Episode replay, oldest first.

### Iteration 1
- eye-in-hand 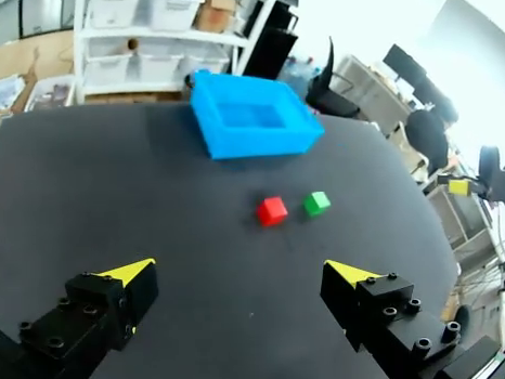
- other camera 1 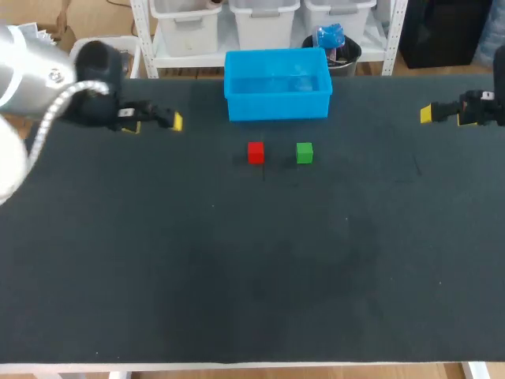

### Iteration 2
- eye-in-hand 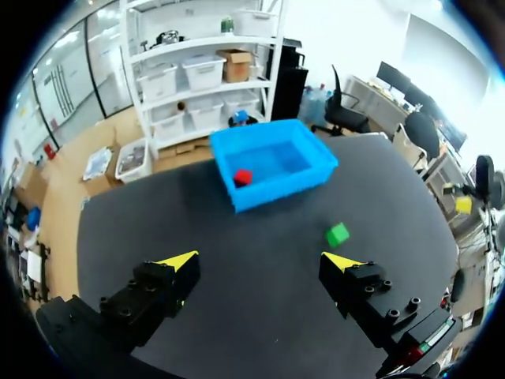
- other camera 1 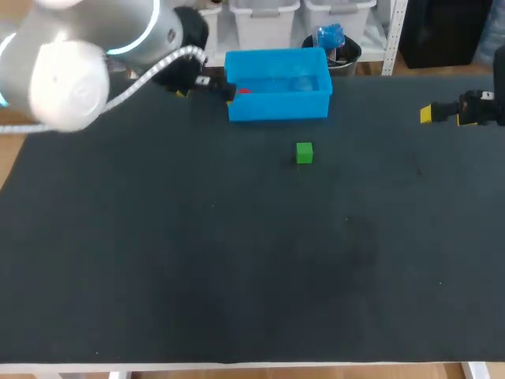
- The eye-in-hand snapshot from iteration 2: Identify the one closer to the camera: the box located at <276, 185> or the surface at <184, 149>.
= box located at <276, 185>
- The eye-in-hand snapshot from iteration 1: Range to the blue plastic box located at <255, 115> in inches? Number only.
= 19.4
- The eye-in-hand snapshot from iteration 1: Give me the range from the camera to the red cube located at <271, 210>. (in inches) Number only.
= 12.8
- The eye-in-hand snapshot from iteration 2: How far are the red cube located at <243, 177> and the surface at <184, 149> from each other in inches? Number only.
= 51.8
